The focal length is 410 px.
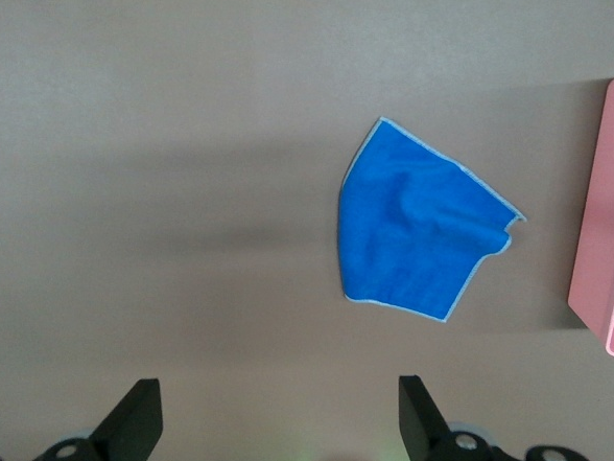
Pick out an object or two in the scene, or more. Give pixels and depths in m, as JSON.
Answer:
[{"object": "cloth", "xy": [416, 229], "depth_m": 0.525}]

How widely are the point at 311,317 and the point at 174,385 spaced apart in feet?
0.839

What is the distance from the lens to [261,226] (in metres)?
0.552

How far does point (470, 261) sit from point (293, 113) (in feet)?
1.010

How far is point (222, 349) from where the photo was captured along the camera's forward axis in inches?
24.28

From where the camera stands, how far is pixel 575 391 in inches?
23.85

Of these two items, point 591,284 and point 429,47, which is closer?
point 429,47

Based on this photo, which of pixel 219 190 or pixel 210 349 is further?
pixel 210 349

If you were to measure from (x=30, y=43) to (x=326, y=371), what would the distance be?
59.2 centimetres

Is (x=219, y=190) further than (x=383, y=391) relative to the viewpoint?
No

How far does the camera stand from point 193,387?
25.30 inches

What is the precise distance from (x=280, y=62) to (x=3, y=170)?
1.328ft

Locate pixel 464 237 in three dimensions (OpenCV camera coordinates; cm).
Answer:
(20.4, 1.0, 52.3)

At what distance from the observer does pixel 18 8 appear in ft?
1.586

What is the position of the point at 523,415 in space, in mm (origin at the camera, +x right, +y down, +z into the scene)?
(341, 291, 625)

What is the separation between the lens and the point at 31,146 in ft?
1.754

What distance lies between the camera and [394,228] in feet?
1.743

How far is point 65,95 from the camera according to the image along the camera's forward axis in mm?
512
